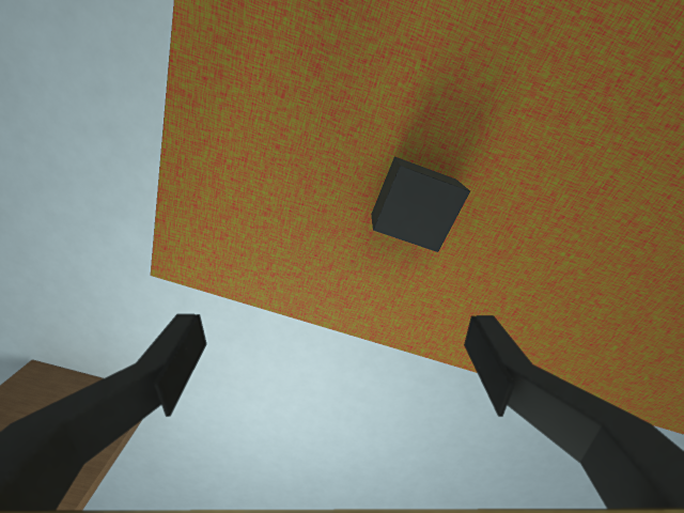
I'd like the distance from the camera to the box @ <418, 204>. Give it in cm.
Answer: About 39.7 centimetres from the camera.
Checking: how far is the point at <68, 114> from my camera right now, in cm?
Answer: The camera is 120.0 centimetres from the point at <68, 114>.
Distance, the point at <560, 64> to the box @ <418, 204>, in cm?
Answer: ~23.0 centimetres
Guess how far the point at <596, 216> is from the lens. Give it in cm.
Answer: Maybe 46.0 centimetres.
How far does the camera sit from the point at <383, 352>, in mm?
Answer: Approximately 1630 millimetres.
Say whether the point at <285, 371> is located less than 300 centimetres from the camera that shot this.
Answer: yes
